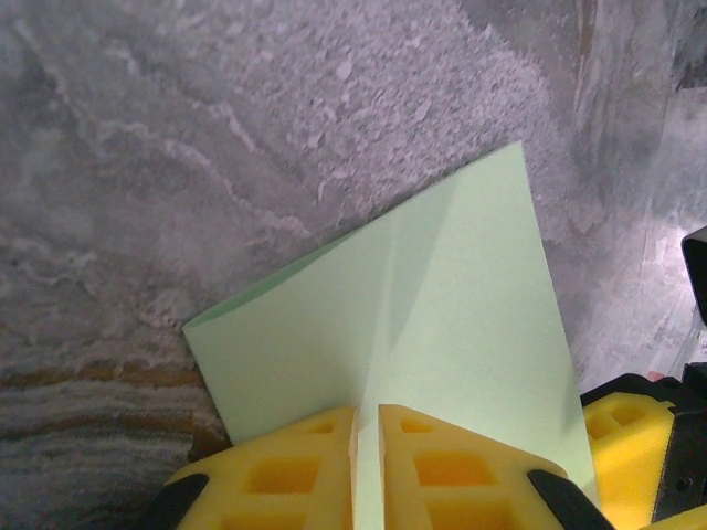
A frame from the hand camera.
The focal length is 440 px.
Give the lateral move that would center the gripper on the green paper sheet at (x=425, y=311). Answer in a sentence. The arm's lateral step to align the jaws with the green paper sheet is 15 millimeters right.
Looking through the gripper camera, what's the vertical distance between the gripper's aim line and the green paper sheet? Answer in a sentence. In gripper coordinates, the vertical delta from the gripper's pointing axis to the green paper sheet is 17 millimeters up.
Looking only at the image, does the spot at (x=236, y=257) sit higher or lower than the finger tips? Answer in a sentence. In the image, the spot at (x=236, y=257) appears higher than the finger tips.
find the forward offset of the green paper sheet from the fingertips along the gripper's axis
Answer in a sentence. The remaining forward travel before the fingers are even with the green paper sheet is 21 millimeters.
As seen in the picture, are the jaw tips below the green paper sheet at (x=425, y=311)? Yes.
